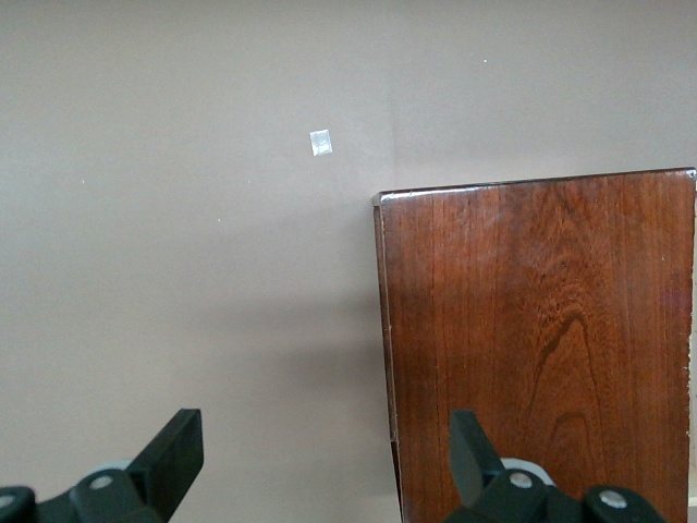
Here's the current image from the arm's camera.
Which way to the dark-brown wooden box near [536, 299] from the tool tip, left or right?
right
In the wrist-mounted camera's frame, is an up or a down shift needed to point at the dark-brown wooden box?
up
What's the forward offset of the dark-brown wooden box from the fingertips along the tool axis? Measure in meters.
about 0.187 metres
